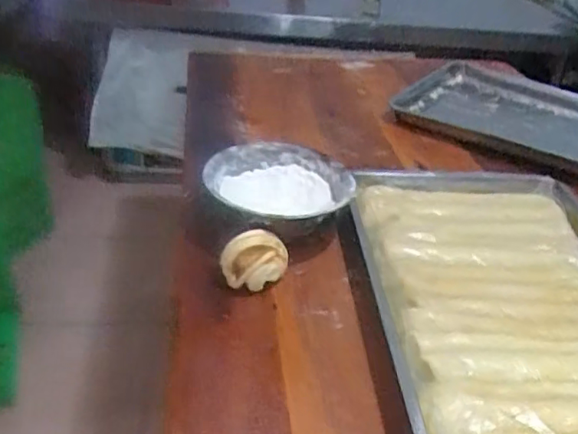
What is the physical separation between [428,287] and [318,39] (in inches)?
56.65

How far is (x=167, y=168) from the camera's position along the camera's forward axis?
90.08 inches

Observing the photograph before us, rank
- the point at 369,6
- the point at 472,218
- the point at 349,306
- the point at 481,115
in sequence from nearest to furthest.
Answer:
the point at 349,306, the point at 472,218, the point at 481,115, the point at 369,6

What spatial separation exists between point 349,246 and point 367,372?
9.97 inches

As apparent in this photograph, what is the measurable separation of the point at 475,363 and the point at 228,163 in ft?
1.629

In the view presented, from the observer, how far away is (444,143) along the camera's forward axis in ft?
4.051

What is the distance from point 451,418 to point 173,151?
5.935 feet

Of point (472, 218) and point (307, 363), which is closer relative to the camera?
point (307, 363)

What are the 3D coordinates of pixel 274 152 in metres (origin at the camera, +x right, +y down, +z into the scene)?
(-0.024, -0.108, 0.965)

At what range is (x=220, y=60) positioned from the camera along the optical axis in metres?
1.686

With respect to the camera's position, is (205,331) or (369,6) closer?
(205,331)

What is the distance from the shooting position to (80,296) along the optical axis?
5.680 feet

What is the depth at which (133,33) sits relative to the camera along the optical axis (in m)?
2.034

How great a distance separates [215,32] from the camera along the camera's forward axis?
206.9 cm

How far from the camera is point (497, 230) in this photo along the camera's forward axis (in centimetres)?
90.3

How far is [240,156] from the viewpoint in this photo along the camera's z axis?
3.157 ft

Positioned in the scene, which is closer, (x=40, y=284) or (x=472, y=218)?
(x=472, y=218)

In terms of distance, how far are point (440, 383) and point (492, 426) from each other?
0.070 metres

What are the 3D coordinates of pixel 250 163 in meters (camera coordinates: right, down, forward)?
(-0.065, -0.090, 0.967)

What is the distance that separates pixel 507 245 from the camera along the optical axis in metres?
0.865

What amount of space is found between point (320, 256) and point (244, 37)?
135.6cm

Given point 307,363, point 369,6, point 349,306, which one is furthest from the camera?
point 369,6

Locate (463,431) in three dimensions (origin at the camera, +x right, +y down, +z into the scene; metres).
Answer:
(0.170, 0.208, 0.558)
